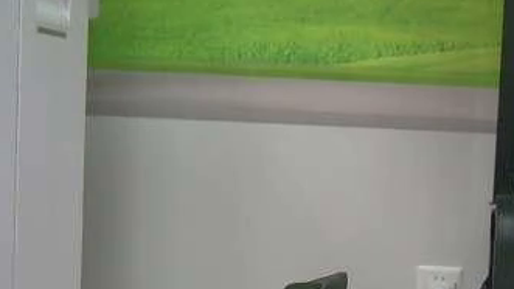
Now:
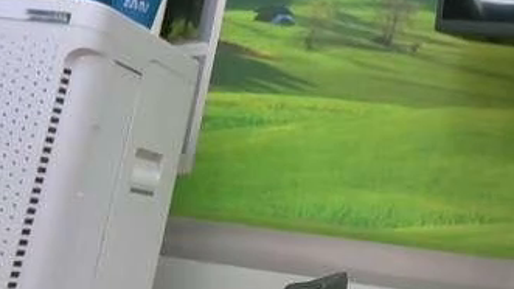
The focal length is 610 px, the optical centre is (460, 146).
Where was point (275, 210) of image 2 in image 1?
[209, 53]
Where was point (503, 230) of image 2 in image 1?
[467, 57]
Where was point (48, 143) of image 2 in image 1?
out of view
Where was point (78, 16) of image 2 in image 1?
out of view
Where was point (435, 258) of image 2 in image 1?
[396, 92]
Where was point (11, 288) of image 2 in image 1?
out of view
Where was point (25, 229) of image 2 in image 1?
out of view
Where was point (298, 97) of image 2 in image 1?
out of view
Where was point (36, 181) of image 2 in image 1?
out of view
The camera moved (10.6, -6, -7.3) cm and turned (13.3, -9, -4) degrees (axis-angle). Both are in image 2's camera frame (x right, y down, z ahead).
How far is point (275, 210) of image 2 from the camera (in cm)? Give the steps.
Same point in image 1: (209, 53)
Lens distortion: small
Corrected for the turn = (209, 53) rotated by (-13.3, 9, 4) degrees = (319, 184)
Parallax in x = 319 - 275 = 44 px
Pixels from centre = 319 - 460 = -141 px
Depth = (focal length * move right - pixels from centre * move ahead) / parallax = (610 * 10.6 - (-141) * (-7.3)) / 44 = (6466 - 1029.3) / 44 = 5436.7 / 44 = 123.6 cm
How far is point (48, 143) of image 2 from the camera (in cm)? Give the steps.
Same point in image 1: out of view, so can't triangulate
Depth ~ 81.6 cm
